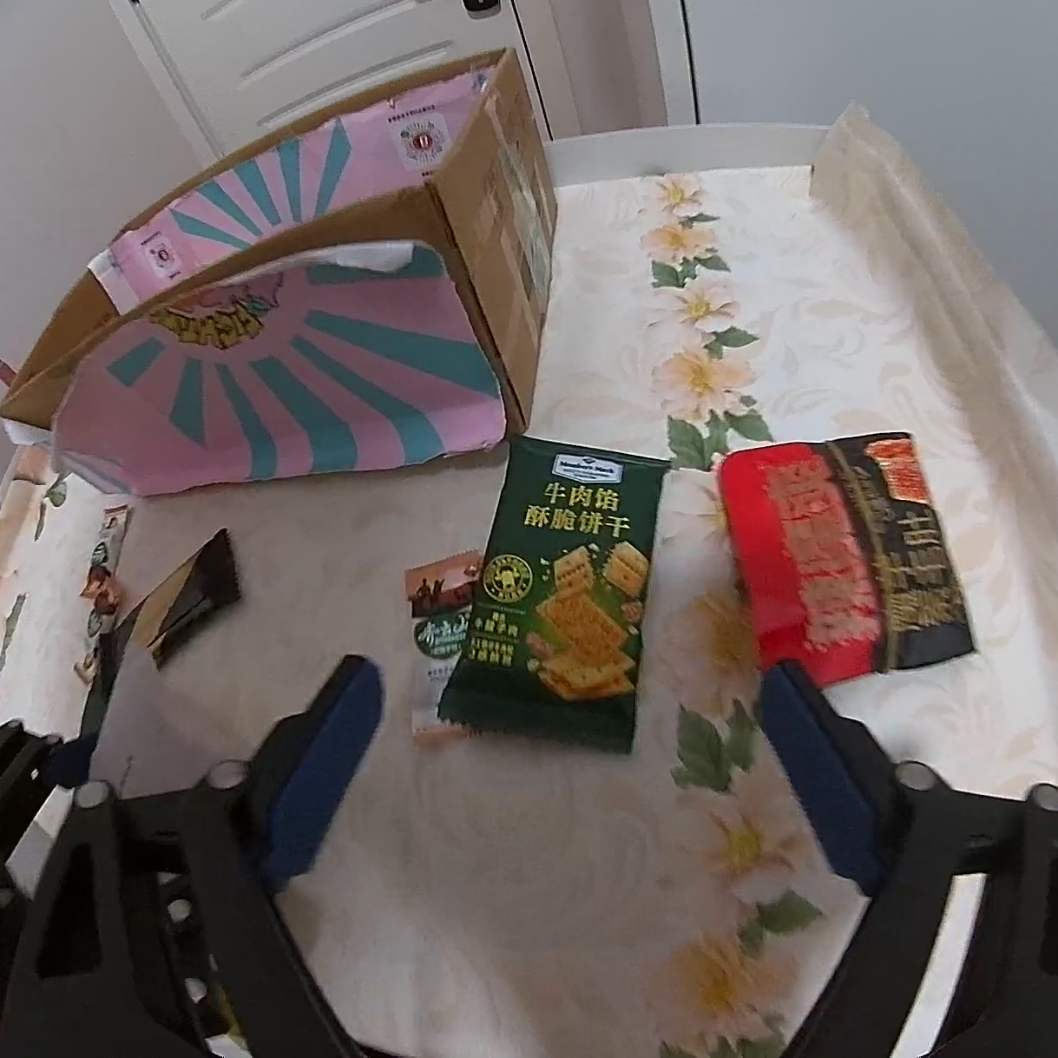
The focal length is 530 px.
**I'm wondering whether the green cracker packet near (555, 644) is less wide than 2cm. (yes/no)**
no

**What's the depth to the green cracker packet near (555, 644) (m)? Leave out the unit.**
0.140

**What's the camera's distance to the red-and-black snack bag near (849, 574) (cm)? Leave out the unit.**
12.5

